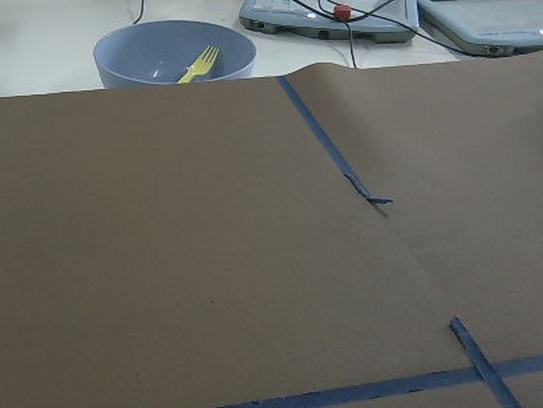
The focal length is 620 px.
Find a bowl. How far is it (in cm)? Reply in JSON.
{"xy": [146, 53], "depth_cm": 80.2}
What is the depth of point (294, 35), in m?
1.03
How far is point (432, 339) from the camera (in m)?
0.37
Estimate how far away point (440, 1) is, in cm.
107.6
